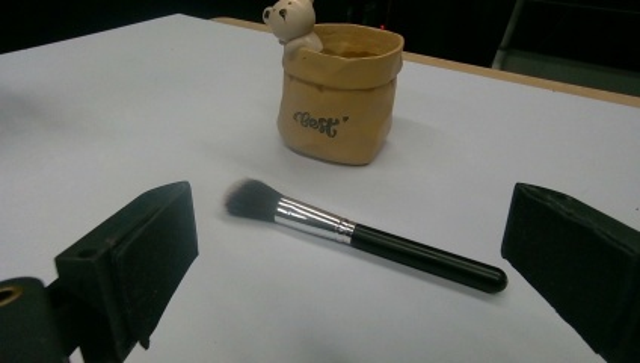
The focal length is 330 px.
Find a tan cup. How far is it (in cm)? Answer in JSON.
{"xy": [338, 86], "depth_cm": 19.4}
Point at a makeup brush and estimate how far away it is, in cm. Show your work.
Position in the image: (254, 201)
Edges: (228, 192), (506, 277)
Apparent size = √((506 − 228)² + (277 − 192)²) = 291 px
Actual size ≈ 14.8 cm
Depth = focal length × actual size / apparent size = 330 × 14.8 / 291 = 16.8 cm
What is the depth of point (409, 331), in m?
0.141
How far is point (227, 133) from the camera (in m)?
0.270
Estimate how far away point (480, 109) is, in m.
0.304
